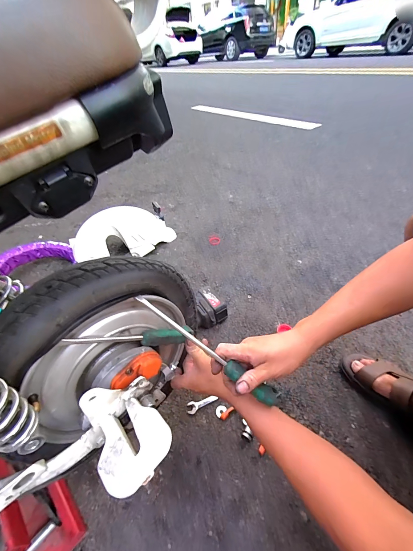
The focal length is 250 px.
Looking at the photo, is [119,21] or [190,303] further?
[190,303]

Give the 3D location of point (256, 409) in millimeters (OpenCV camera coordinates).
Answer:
(76, 205, 383)

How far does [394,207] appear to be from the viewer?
1155 millimetres

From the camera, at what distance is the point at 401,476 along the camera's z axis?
496 millimetres

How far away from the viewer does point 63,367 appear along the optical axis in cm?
34.0

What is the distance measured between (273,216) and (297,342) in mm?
924

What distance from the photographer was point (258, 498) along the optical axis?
1.619 feet

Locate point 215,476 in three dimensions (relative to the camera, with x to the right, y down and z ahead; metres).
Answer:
(0.019, 0.418, 0.522)

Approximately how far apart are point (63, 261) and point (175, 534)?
993 millimetres

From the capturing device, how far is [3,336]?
0.883 feet

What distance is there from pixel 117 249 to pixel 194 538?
0.95 m

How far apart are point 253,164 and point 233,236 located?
2.402 ft

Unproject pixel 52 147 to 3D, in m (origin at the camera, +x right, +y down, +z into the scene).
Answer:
(-0.109, -0.090, 0.178)

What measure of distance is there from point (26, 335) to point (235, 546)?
20.35 inches

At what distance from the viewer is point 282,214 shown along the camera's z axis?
1194 millimetres

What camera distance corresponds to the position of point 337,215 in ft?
3.76

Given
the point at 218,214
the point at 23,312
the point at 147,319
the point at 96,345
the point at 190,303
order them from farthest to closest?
the point at 218,214 → the point at 190,303 → the point at 147,319 → the point at 96,345 → the point at 23,312

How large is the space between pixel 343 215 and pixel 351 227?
0.326 ft

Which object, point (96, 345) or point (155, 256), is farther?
point (155, 256)

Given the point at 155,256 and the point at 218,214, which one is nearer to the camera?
the point at 155,256

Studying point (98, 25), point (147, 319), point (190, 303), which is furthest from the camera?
point (190, 303)

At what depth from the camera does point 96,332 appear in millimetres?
348

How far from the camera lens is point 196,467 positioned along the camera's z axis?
535mm
